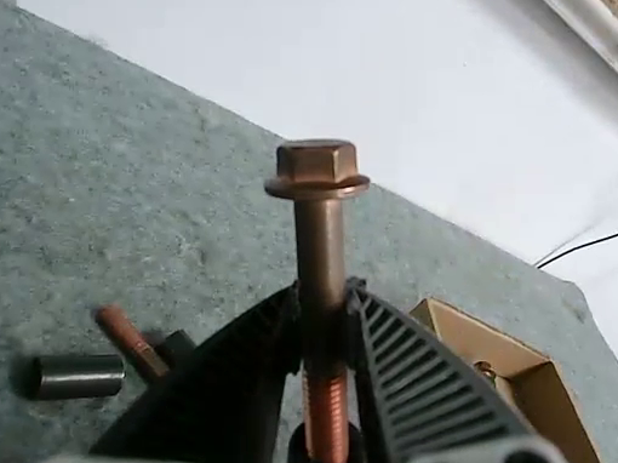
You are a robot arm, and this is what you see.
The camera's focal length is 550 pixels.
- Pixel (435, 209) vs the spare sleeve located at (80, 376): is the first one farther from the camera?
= Yes
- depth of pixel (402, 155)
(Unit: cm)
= 57.6
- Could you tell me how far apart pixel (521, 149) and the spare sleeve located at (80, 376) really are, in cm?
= 52.2
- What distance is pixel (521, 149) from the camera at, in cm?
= 60.6
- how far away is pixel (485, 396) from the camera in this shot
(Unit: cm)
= 9.1
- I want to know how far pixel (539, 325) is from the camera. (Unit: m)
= 0.601
